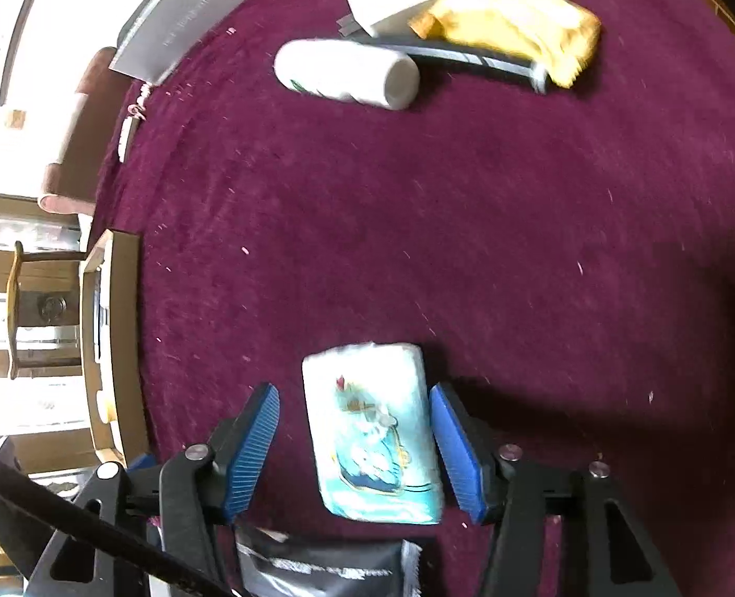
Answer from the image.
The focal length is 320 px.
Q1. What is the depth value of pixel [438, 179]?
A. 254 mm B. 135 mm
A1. B

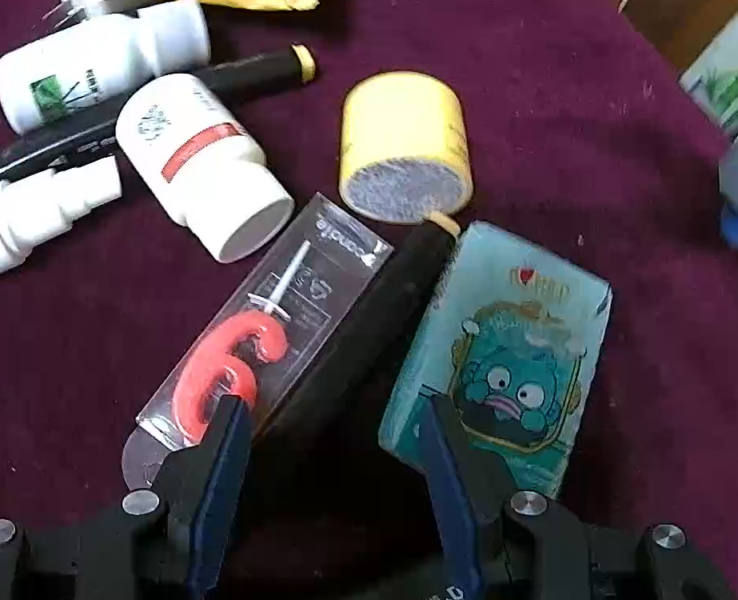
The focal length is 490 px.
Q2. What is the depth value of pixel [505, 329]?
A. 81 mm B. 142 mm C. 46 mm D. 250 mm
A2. B

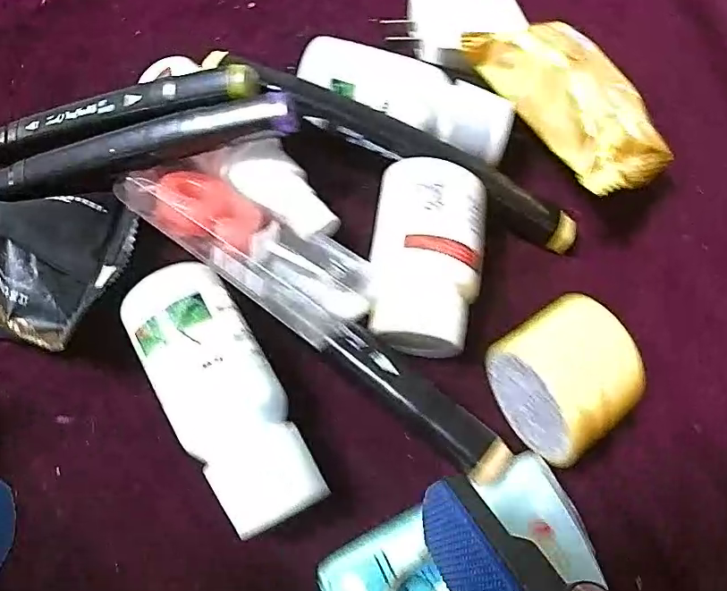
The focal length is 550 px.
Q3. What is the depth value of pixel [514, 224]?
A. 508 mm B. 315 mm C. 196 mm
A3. C

